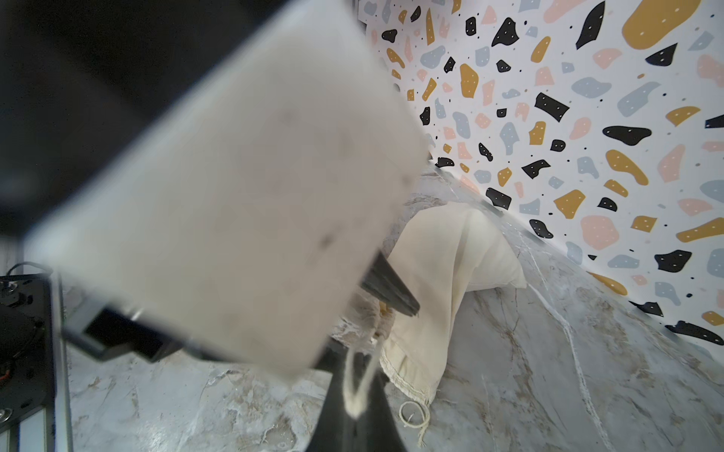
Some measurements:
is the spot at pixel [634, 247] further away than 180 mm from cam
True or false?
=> True
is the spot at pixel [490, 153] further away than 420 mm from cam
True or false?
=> True
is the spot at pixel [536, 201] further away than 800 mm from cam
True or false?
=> False
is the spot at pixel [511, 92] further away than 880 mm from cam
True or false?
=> False
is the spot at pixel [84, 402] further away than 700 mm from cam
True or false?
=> False
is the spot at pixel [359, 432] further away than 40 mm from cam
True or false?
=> True
